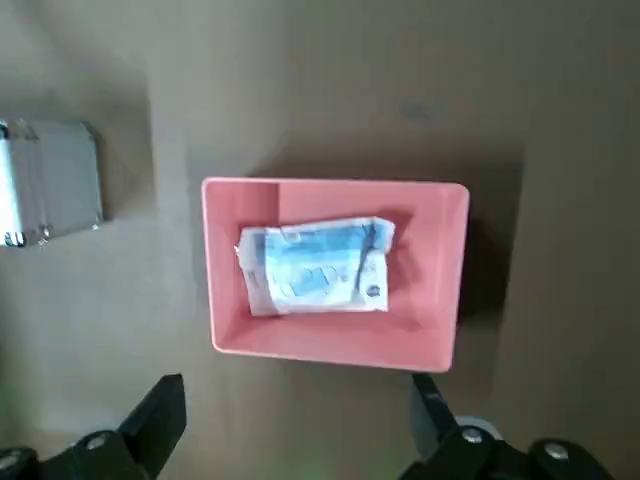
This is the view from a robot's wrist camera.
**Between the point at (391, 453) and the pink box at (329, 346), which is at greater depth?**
That would be the point at (391, 453).

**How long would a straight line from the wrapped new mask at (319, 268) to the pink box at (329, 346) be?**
Somewhere around 0.111 meters.

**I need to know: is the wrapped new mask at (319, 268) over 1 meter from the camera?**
no

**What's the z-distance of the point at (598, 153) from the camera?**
I'd estimate 0.492 meters.

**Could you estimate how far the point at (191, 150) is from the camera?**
0.579 meters from the camera.

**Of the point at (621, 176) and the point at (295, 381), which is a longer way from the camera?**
I think the point at (295, 381).

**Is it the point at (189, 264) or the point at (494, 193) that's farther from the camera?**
The more distant is the point at (189, 264).

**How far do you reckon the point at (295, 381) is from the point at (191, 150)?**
Estimated: 0.408 meters.

